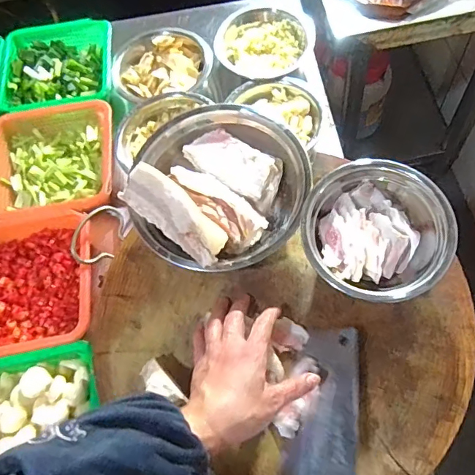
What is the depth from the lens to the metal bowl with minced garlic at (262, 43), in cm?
73.9
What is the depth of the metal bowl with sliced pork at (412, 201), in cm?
49.7
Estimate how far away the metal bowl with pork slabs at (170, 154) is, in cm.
51.0
